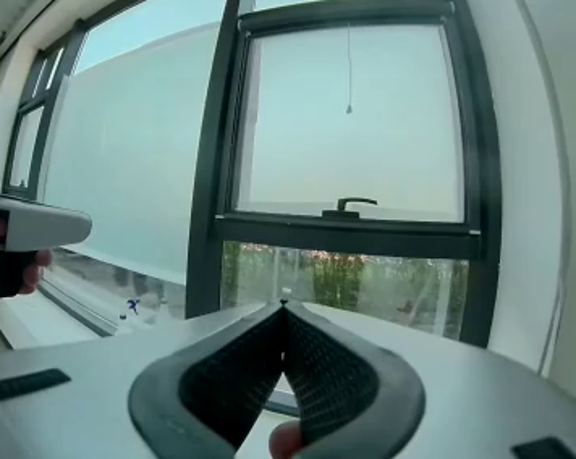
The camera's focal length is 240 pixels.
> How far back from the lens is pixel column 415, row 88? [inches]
27 in
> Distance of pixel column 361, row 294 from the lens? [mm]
804 mm
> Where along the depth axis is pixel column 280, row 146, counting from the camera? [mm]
834 mm
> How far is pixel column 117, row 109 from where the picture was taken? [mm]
1082 mm
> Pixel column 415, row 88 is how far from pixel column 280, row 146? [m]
0.52 m
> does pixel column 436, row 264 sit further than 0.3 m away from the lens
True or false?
true
